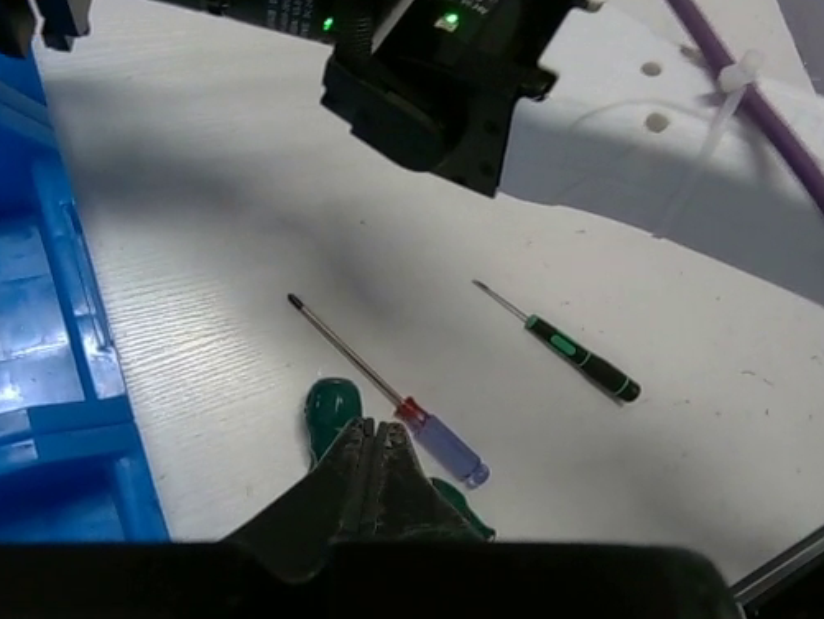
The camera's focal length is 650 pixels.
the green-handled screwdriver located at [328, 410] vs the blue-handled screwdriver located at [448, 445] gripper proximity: The green-handled screwdriver.
